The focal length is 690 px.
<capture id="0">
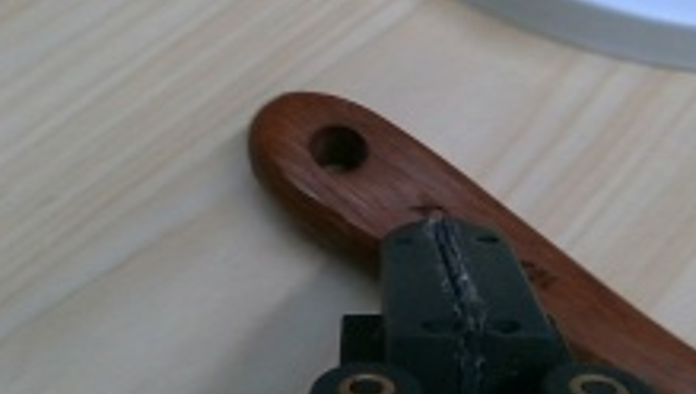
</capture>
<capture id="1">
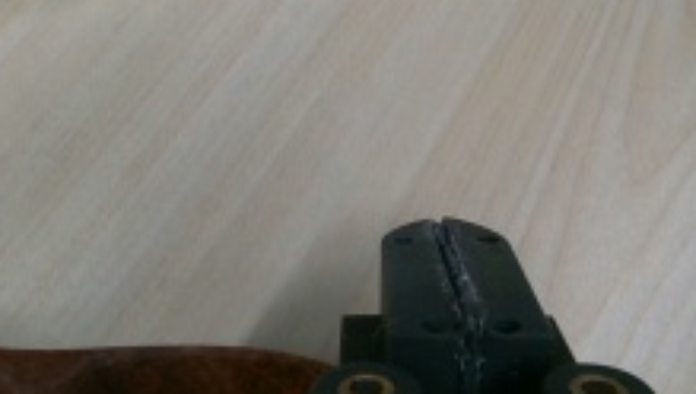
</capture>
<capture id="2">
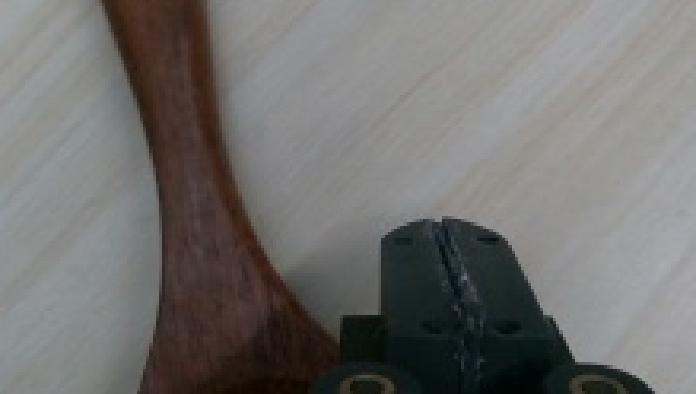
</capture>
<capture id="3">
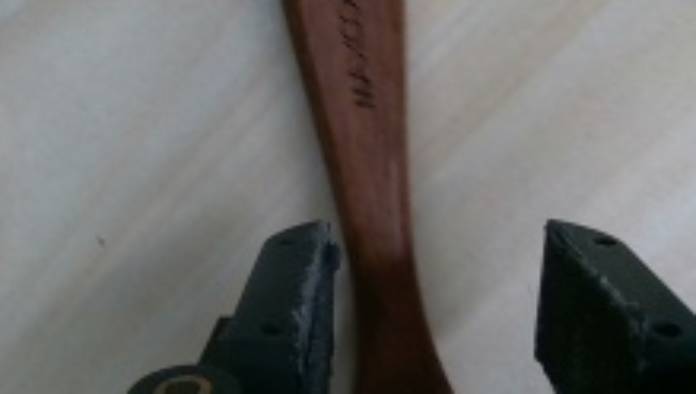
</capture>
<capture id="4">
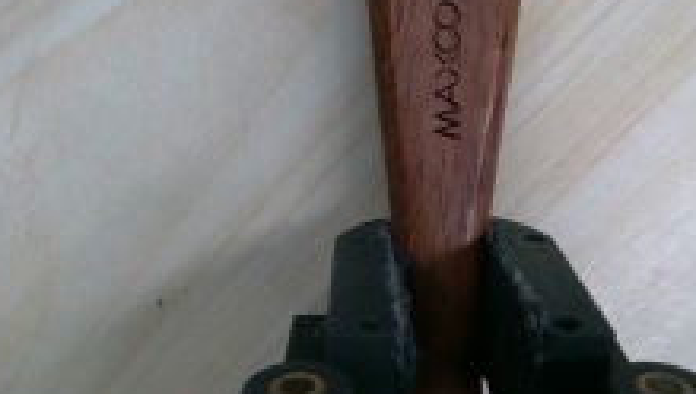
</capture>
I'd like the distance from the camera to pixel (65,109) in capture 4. About 0.115 m
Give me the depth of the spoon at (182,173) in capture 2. About 0.102 m
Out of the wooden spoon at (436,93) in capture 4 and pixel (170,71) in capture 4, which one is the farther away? Pixel (170,71) in capture 4
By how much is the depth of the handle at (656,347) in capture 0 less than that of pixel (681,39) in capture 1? 0.058 m
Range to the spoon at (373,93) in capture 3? About 0.130 m
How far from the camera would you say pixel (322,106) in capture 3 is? About 0.130 m
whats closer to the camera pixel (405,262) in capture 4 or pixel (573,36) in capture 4 Pixel (405,262) in capture 4
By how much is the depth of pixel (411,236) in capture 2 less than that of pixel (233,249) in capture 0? 0.026 m
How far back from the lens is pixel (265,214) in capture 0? About 0.128 m
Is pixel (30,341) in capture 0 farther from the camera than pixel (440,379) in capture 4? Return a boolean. True
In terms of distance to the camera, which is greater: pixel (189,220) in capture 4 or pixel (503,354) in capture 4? Pixel (189,220) in capture 4
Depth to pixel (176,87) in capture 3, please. About 0.133 m
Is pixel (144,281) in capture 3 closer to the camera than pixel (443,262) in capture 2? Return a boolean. False
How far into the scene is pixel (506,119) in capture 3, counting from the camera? About 0.136 m
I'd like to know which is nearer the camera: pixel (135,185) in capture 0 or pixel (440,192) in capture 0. Pixel (440,192) in capture 0
